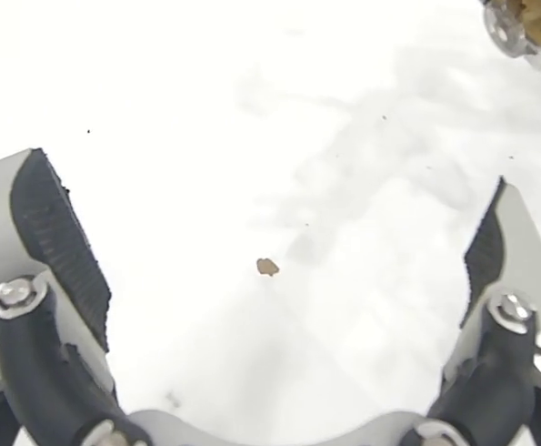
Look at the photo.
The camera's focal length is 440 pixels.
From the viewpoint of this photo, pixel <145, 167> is 28.9 centimetres away.
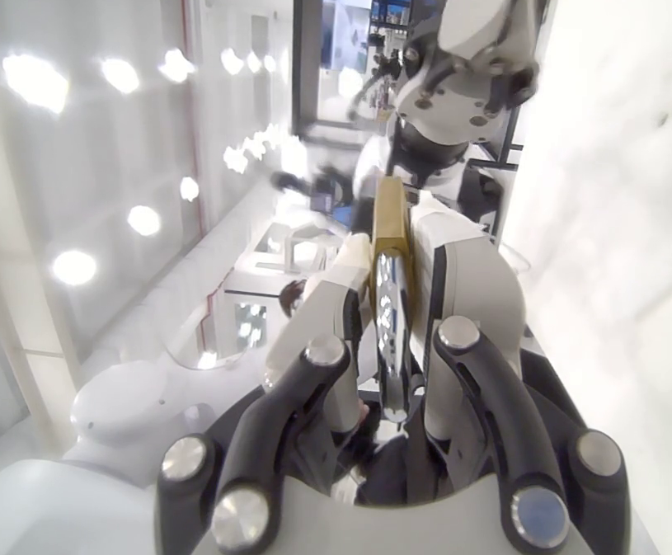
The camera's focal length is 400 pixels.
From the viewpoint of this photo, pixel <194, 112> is 486.4 centimetres away.
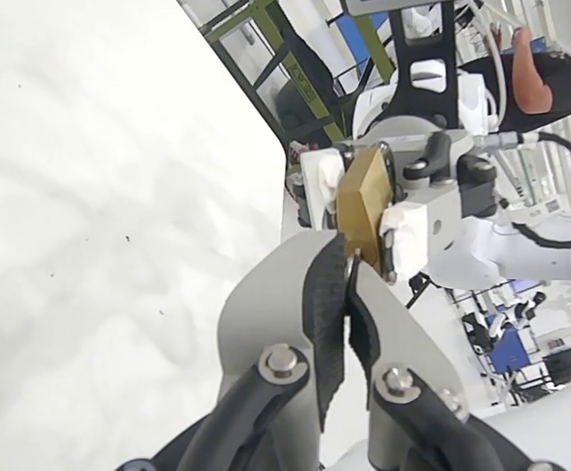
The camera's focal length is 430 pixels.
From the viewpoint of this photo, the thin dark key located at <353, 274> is 12.0 centimetres away.
